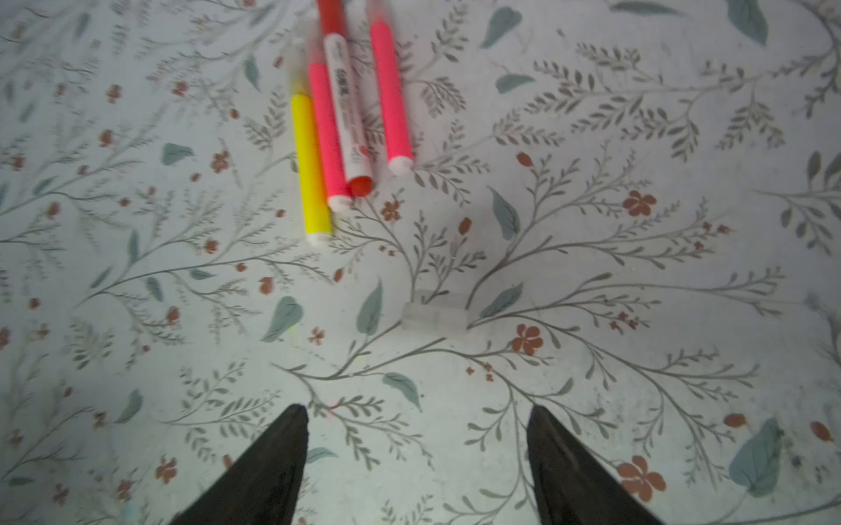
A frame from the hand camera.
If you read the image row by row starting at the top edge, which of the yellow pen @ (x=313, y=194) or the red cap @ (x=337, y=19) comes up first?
The red cap.

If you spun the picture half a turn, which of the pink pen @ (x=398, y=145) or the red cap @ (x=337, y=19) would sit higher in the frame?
The pink pen.

